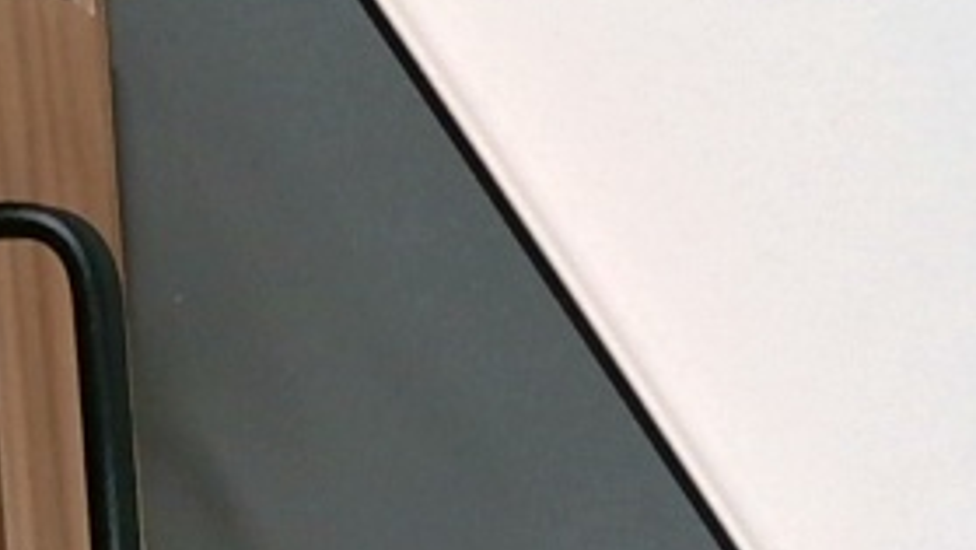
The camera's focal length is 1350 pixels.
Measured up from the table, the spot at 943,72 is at 0.000 metres.
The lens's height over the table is 0.375 metres.
